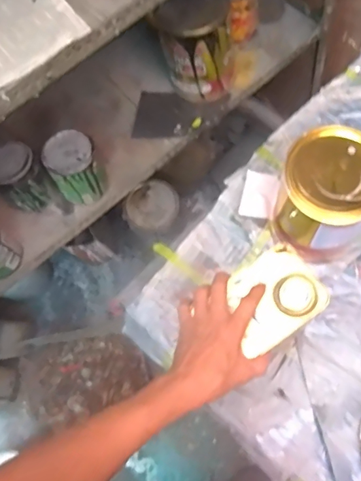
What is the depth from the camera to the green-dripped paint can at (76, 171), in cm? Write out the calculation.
Edge pixels: (57, 132), (92, 202)
Actual span across the line of sight ≈ 17.2 cm
Apparent span = √((92 − 57)² + (202 − 132)²) = 78 px
Focal length ≈ 460 px
Distance = focal length × actual span / apparent span = 460 × 17.2 / 78 = 101.4 cm
